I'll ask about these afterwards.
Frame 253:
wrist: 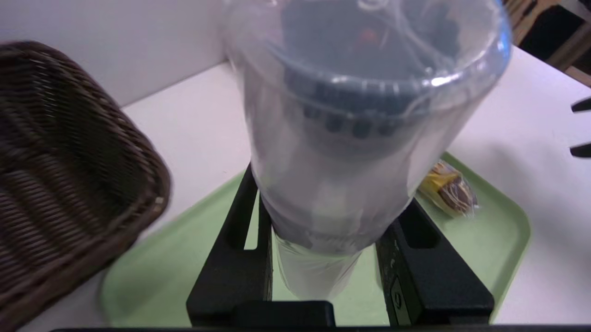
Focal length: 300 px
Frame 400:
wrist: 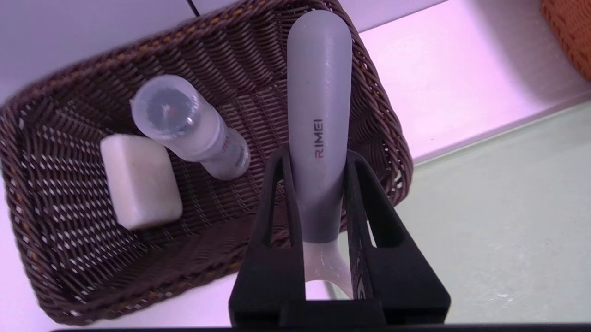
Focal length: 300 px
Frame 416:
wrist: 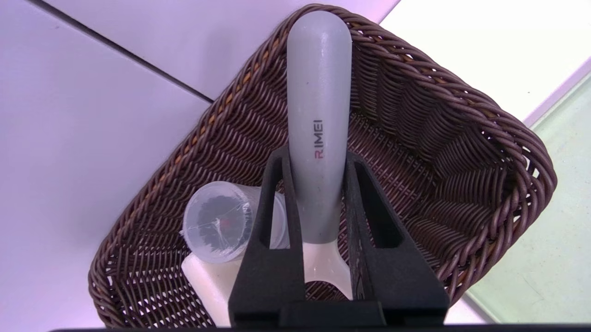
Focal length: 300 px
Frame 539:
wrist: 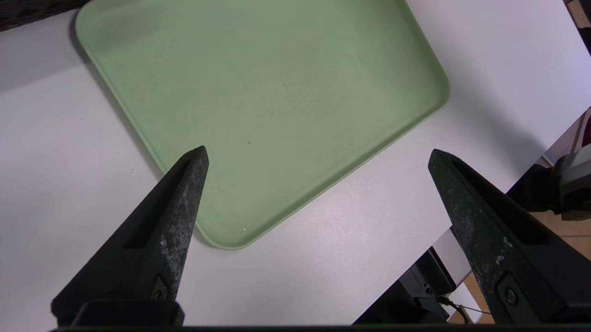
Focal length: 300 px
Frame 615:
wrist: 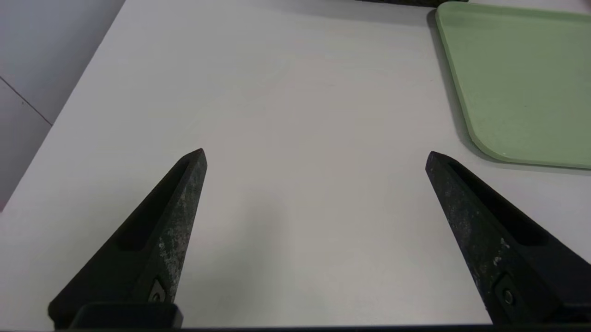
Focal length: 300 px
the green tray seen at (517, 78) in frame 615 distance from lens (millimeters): 361
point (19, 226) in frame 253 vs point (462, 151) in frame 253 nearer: point (19, 226) in frame 253
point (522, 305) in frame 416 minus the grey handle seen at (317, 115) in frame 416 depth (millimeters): 111
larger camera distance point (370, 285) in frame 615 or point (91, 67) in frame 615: point (91, 67) in frame 615
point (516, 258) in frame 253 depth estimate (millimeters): 320
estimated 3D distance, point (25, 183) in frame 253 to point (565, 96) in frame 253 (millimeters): 776
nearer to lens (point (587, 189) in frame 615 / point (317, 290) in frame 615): point (317, 290) in frame 615
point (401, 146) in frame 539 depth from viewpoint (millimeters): 385
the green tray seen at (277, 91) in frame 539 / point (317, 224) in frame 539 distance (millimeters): 154
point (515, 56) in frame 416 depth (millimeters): 254
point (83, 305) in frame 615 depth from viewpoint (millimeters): 60
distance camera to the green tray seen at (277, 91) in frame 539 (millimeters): 335
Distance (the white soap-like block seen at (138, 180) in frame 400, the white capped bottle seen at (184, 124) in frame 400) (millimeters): 135
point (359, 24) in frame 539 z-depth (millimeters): 390
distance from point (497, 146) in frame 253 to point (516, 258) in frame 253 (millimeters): 169
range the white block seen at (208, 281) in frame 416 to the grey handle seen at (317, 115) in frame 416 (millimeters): 192
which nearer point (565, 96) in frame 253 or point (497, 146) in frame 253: point (497, 146) in frame 253
